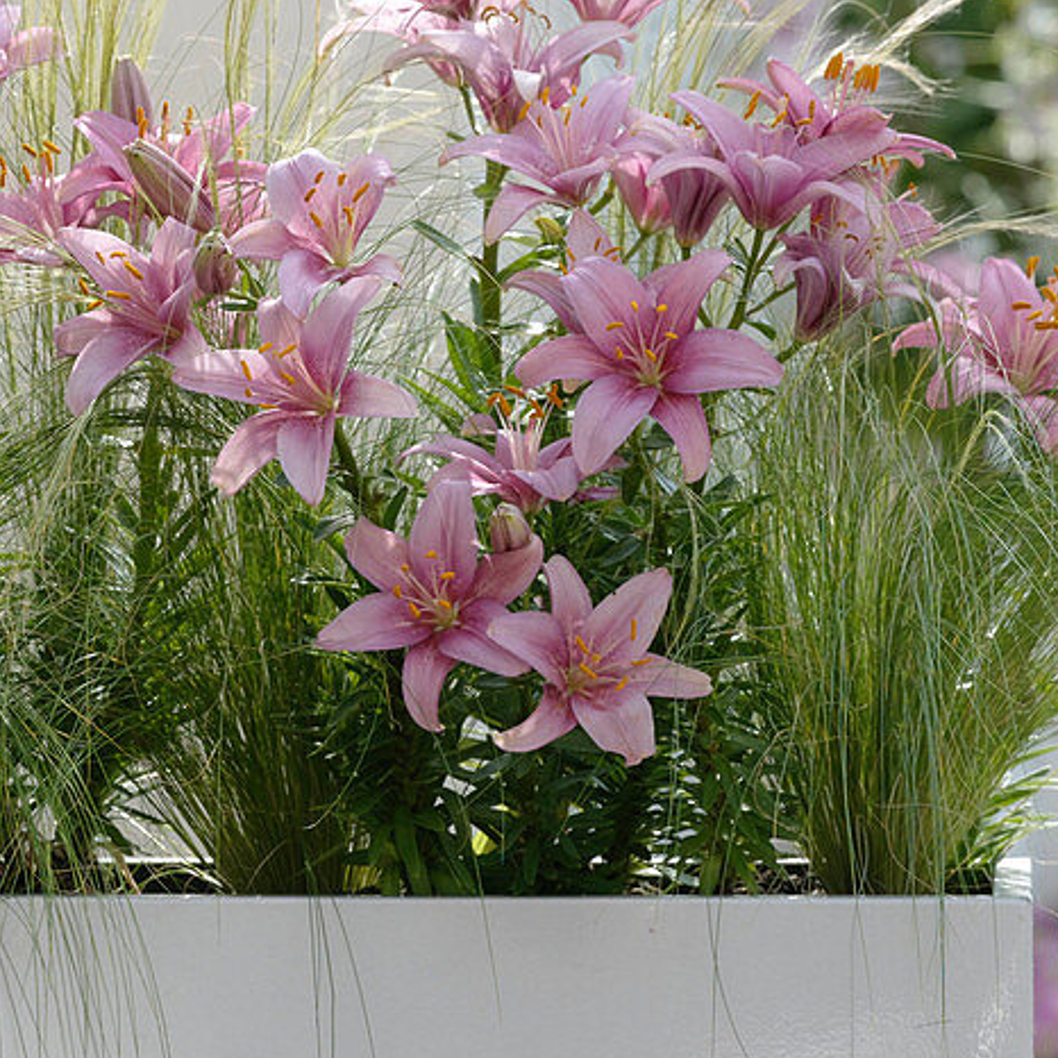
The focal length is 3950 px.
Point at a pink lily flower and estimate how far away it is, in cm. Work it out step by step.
Pixel: (643, 355)
Edges: (521, 282), (770, 387)
Size in the image = √((770 − 521)² + (387 − 282)²) = 270 px
Actual size ≈ 14.4 cm
Distance = focal length × actual size / size in the image = 3950 × 14.4 / 270 = 210.7 cm
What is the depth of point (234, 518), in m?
2.219
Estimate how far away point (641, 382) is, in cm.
209.7
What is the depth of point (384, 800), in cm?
220.7
